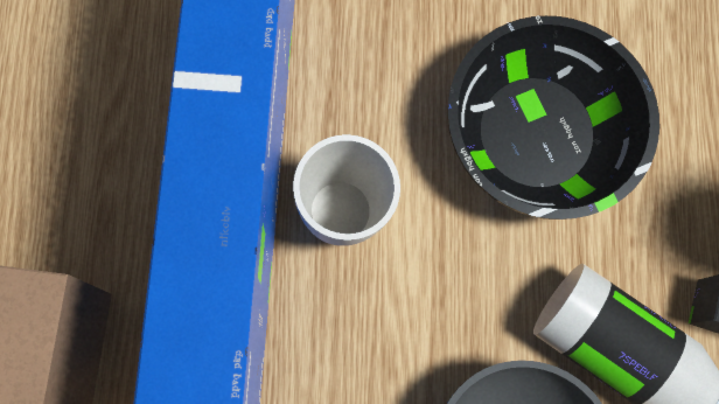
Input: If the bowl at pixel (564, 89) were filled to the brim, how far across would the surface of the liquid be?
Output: 4 in
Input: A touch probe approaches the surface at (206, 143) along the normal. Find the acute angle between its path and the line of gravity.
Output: 0 degrees
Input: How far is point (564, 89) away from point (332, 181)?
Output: 5 in
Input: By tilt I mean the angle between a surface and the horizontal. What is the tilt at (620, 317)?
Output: 15 degrees
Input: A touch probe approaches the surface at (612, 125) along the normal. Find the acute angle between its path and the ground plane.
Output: 36 degrees
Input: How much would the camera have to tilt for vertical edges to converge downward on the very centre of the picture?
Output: 11 degrees
